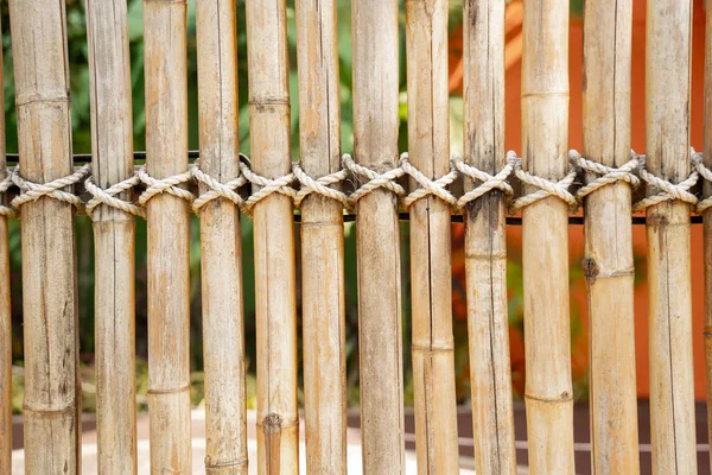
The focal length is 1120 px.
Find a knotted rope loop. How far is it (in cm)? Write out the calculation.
Position in the image: (49, 188)
Edge pixels: (12, 201), (89, 172)
Span in pixels = √((89 - 12)² + (201 - 172)²) = 82 px
True span ≈ 8.5 cm
Distance = focal length · true span / span in pixels = 1120 · 8.5 / 82 = 116.1 cm
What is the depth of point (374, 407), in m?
1.143
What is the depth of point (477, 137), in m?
1.127
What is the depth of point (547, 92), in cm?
111.6
